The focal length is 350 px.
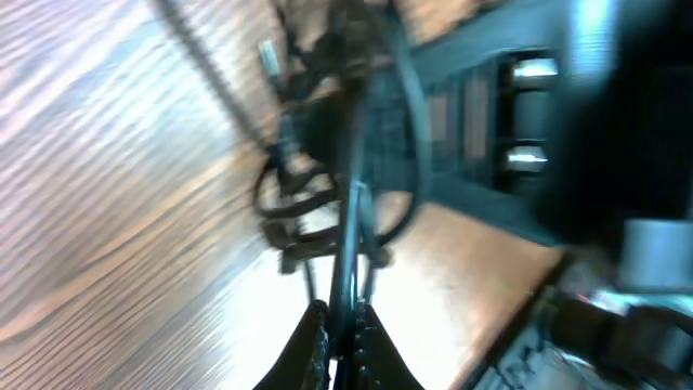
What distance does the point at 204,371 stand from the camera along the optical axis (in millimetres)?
284

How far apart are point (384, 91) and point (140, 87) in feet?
0.738

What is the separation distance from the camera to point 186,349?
27.8cm

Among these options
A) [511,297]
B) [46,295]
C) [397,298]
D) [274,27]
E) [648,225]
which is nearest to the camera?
[648,225]

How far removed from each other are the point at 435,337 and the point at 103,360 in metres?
0.306

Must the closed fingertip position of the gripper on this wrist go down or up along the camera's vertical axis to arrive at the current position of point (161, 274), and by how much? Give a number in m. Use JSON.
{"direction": "down", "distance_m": 0.026}

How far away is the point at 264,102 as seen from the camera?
0.945 feet

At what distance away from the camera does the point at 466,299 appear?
39.9 centimetres

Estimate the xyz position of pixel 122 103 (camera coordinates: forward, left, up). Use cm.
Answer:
(24.7, 15.9, 6.5)

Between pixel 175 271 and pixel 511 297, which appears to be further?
pixel 511 297

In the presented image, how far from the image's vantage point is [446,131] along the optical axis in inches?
3.80

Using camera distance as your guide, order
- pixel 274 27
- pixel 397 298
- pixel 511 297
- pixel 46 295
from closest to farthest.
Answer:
pixel 46 295, pixel 274 27, pixel 397 298, pixel 511 297

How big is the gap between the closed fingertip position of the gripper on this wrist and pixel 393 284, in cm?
27.0

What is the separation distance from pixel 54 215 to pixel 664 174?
0.310 meters

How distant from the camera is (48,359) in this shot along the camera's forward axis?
240 millimetres

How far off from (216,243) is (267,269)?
0.049 meters

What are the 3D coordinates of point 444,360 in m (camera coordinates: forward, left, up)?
(0.392, -0.108, -0.184)

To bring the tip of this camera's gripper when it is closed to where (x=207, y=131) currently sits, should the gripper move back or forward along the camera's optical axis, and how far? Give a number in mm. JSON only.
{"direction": "forward", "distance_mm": 177}

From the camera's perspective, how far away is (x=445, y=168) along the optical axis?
9.9cm

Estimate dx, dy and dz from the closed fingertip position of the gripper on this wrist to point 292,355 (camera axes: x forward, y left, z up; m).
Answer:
(-0.031, 0.009, 0.004)

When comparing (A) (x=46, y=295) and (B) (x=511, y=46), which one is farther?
(A) (x=46, y=295)

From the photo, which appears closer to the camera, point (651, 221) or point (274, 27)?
point (651, 221)

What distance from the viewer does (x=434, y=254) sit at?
37.4cm

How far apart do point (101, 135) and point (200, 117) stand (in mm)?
67

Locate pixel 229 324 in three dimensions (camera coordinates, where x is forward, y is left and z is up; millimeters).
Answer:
(290, 98, -107)

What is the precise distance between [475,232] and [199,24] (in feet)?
1.099

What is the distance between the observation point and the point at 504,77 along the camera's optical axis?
0.288ft
